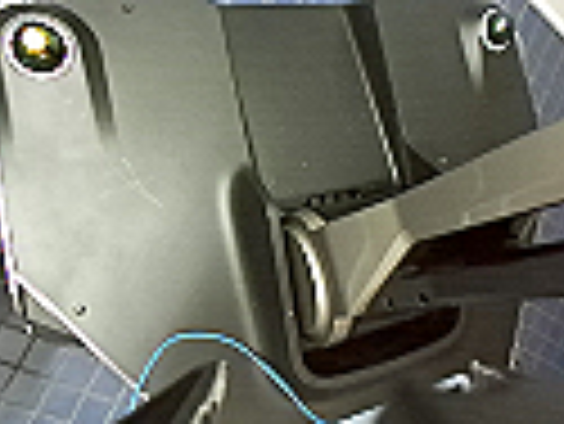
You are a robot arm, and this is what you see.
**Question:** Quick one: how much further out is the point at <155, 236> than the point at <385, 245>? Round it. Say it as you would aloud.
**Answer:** eleven centimetres

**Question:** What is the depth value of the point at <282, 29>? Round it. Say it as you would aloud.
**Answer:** forty-nine centimetres

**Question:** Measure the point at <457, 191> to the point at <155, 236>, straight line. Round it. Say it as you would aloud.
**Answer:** twenty-six centimetres

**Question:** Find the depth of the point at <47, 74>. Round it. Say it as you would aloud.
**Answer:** thirty-five centimetres

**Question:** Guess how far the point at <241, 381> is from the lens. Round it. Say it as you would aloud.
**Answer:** thirty-eight centimetres

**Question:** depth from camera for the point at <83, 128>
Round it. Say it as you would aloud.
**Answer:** thirty-six centimetres

